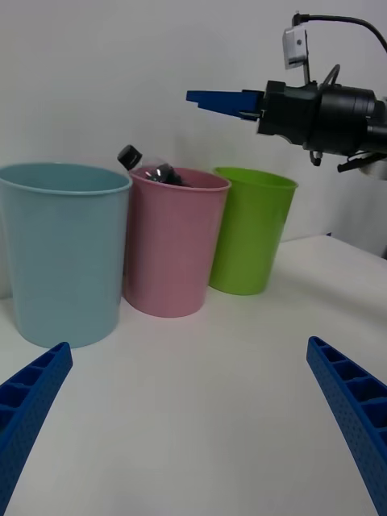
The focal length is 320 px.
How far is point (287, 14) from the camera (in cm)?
61.8
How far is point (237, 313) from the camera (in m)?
0.538
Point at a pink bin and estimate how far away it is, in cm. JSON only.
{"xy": [173, 242], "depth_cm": 44.2}
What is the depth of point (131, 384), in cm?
36.9
